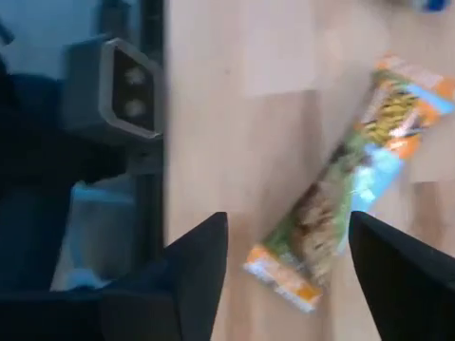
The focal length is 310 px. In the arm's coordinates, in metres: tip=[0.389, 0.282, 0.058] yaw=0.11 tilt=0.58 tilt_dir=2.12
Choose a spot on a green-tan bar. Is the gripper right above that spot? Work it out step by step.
Green-tan bar: pixel (331, 222)
Going straight down, the gripper lands at: (308, 222)
Gap right in the picture ≈ 0.011 m
Gap up in the picture ≈ 0.000 m
Picture right, in the arm's axes = (cos(yaw), sin(yaw)) = (cos(0.11), sin(0.11)) = (0.994, 0.110)
Picture up, in the arm's axes = (-sin(yaw), cos(yaw)) = (-0.110, 0.994)
Move = gap right × picture right + gap up × picture up = 0.011 × (0.994, 0.110) + 0.000 × (-0.110, 0.994) = (0.011, 0.001) m
New position = tip + move = (0.389, 0.282) + (0.011, 0.001) = (0.400, 0.283) m
Distance to move = √(0.011² + 0.001²) = 0.011 m
Lined up (within 0.02 m)? 0.011 < 0.02, so yes
